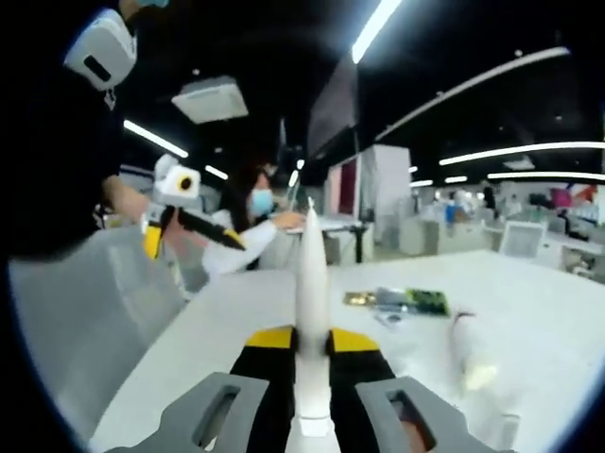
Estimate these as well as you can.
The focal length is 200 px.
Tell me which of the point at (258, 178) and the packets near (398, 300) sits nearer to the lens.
The packets near (398, 300).

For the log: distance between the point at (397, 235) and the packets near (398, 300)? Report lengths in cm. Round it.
386 centimeters.

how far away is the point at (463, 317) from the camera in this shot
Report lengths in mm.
210 millimeters.

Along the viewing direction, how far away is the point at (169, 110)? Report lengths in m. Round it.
2.32 meters.

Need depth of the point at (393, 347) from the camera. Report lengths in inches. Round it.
9 inches.

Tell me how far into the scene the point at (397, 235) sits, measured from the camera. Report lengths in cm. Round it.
390 centimeters.

